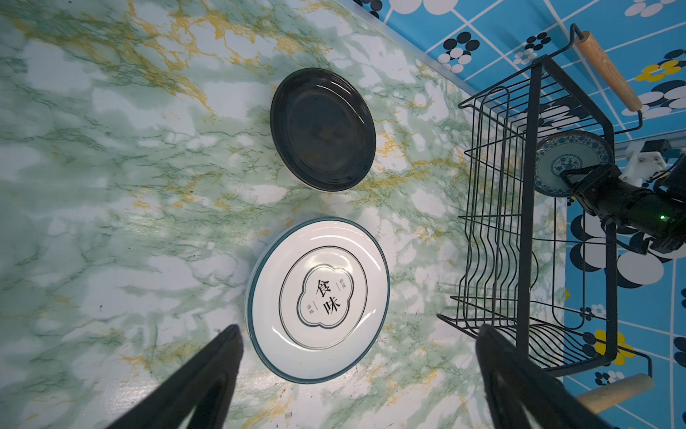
In image coordinates, the gripper lies on the following side of the black plate at (322,124): right.
Horizontally, the gripper falls on this side of the cream plate at (320,282) in the photo: right
